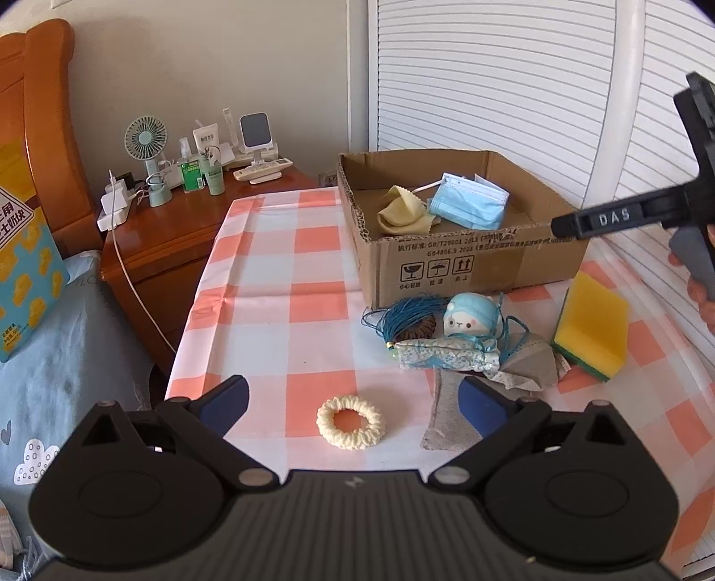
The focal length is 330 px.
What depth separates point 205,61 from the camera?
652mm

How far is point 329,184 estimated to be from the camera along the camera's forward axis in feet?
3.586

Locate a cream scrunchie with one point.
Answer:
(351, 423)

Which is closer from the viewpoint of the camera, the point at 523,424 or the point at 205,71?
the point at 523,424

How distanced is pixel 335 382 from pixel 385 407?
4.4 centimetres

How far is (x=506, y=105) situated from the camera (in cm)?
54.3

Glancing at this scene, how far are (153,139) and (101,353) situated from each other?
0.467m

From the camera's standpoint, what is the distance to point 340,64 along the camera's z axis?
83.8 centimetres

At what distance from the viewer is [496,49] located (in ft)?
1.598

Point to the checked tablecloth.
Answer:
(268, 277)

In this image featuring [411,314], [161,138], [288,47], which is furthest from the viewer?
[288,47]

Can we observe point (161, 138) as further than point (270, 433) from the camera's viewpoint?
Yes

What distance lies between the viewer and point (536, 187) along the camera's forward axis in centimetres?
37.2

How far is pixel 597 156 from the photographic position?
0.389m

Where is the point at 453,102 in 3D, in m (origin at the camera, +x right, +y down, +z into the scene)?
(0.236, -0.467, 0.660)

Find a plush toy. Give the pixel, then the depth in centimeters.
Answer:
(469, 315), 24.9 centimeters

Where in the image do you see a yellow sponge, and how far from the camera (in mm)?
(592, 324), 235 mm

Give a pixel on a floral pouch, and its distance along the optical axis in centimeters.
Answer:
[447,355], 22.2 centimeters

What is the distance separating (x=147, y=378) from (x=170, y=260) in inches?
10.32

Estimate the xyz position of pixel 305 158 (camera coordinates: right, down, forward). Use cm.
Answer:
(-15.5, -45.6, 99.5)

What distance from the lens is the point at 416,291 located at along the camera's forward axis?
297 mm

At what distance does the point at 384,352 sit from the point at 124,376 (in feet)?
1.610
